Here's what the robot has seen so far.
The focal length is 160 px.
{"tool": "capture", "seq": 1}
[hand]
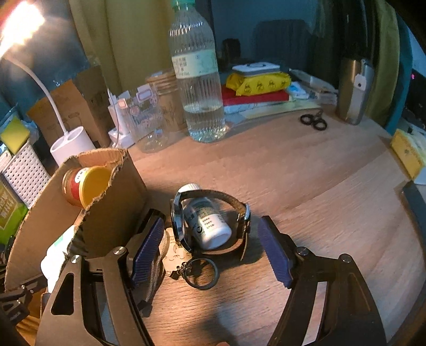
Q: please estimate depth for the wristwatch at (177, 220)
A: 11.3 cm
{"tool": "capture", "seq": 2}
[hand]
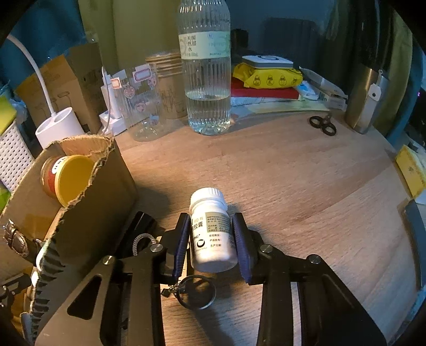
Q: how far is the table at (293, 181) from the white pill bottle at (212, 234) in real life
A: 12.1 cm
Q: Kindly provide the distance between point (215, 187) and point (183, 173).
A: 4.0 cm
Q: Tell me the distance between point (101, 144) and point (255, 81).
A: 26.2 cm
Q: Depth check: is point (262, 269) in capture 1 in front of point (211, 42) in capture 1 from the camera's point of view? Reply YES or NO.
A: YES
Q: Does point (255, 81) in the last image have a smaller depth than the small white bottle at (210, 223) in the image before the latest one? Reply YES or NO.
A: NO
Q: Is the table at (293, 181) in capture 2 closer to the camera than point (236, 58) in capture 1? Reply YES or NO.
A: YES
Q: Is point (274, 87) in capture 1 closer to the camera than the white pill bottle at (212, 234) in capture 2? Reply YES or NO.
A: NO
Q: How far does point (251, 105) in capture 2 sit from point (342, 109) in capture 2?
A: 28.3 cm
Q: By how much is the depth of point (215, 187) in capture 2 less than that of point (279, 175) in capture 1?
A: 2.6 cm
